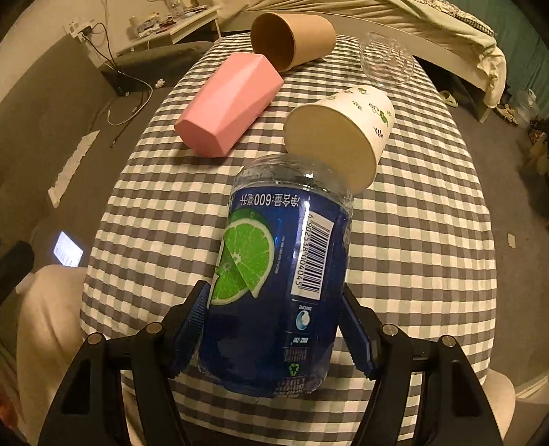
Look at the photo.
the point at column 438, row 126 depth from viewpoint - 19.1 centimeters
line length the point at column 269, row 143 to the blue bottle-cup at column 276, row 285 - 14.4 centimeters
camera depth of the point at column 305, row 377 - 7.3 centimeters
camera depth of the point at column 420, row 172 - 16.8 centimeters
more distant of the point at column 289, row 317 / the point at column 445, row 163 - the point at column 445, row 163
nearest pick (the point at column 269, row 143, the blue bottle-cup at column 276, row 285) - the blue bottle-cup at column 276, row 285
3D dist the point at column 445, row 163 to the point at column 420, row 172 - 4.3 centimeters
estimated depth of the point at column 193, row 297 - 9.0 centimeters
